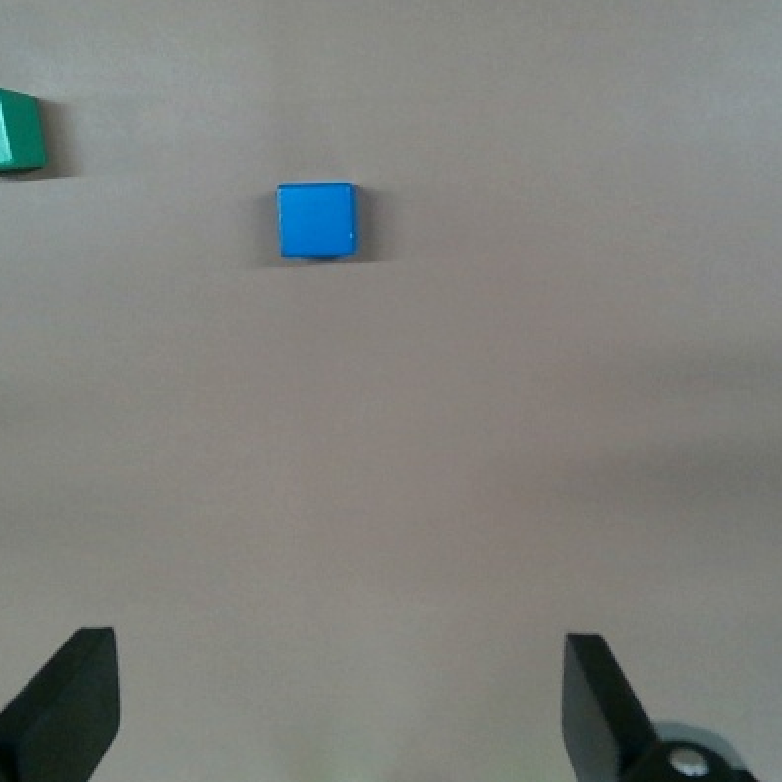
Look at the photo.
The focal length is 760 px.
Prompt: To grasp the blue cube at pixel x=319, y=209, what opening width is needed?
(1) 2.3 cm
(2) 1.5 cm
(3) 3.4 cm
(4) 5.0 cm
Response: (4)

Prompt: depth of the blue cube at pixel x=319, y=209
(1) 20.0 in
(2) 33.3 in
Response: (1)

